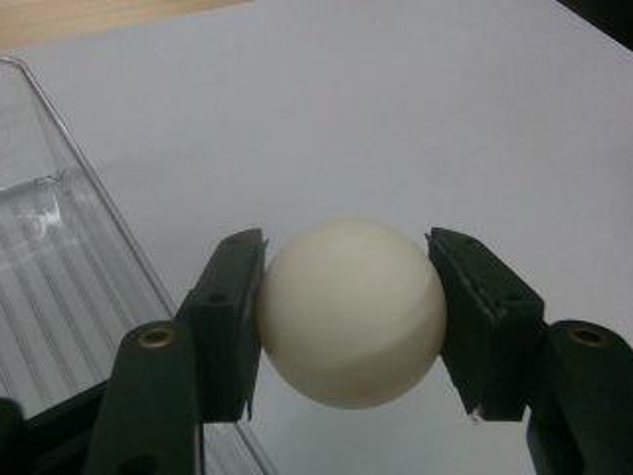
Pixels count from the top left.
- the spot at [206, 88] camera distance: 30.0cm.
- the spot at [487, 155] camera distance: 32.9cm.
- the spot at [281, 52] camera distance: 34.1cm.
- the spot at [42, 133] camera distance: 20.9cm.
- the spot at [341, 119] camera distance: 31.4cm.
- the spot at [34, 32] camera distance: 30.2cm.
